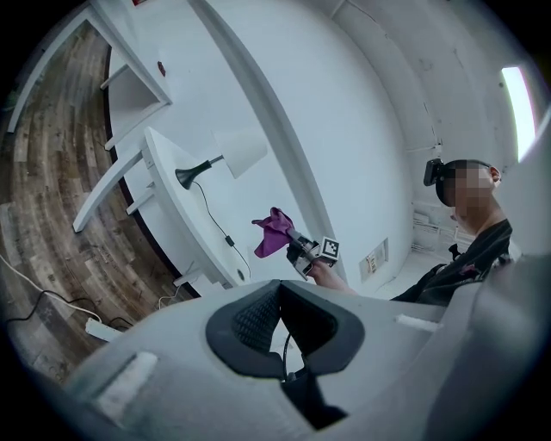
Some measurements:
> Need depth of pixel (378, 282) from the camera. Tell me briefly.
1.52m or so.
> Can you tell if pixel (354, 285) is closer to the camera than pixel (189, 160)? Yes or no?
No.
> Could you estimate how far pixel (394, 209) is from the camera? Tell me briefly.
Around 1.29m.
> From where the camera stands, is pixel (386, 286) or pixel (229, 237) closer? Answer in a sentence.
It's pixel (229, 237).
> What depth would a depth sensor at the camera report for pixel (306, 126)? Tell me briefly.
0.84m from the camera.
